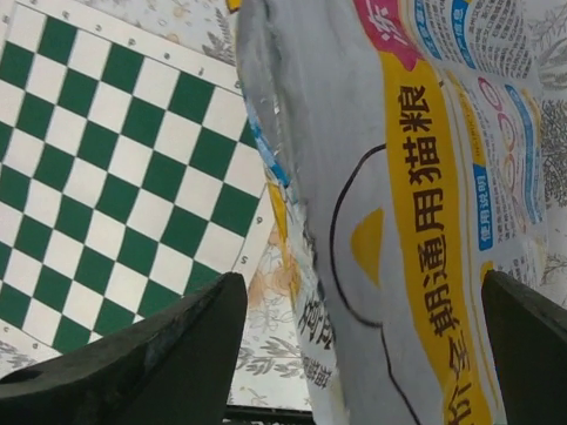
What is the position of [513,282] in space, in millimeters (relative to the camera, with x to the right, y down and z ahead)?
(59, 18, 124)

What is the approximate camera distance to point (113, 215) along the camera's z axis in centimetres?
49.8

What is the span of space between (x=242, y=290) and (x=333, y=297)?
0.034 m

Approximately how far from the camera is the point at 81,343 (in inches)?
20.54

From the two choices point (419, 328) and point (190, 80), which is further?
point (190, 80)

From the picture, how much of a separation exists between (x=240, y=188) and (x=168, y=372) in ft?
1.163

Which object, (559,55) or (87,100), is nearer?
(559,55)

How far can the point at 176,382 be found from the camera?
101 millimetres

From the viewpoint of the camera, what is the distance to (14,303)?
1.800ft

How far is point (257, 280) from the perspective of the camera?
0.448m

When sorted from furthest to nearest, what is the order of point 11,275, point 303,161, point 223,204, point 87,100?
point 11,275
point 87,100
point 223,204
point 303,161

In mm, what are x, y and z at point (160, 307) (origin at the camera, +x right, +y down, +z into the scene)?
(-110, 86, 486)

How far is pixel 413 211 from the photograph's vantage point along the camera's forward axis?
15.1 centimetres

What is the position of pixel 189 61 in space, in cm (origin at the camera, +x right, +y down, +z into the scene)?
(-7.9, -13.0, 45.8)

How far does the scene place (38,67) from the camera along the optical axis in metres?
0.517

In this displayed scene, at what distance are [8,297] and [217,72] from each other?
313 millimetres

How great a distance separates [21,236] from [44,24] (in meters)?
0.203

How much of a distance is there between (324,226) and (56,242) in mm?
455

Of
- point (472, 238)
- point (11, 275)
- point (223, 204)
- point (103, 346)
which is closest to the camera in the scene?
point (103, 346)

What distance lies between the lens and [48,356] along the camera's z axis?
21.15 inches

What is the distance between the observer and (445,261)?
16.0cm

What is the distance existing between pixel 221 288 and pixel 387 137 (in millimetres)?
63
